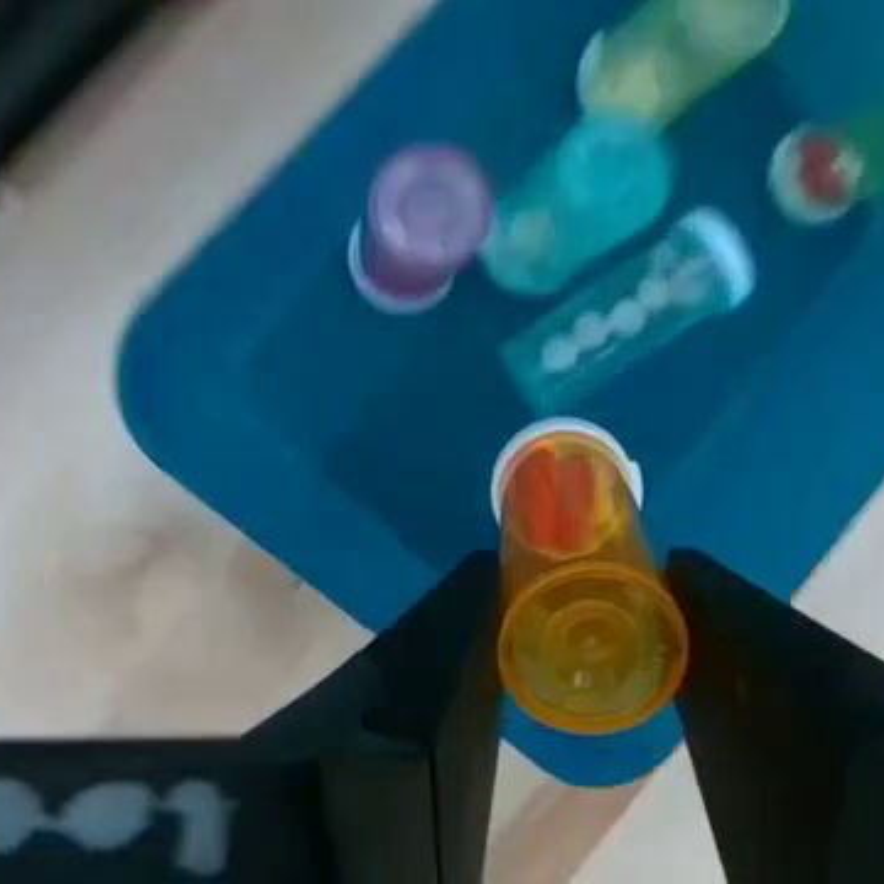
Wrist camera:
how much do we shift the wrist sideways to center the fingers on the orange pill bottle near 585,590
Measure in centimetres.
Answer: Roughly 0.3cm to the left for the orange pill bottle near 585,590.
At what distance from the camera does the orange pill bottle near 585,590 appear (centimetres)?
Answer: I'd say 8.8cm.
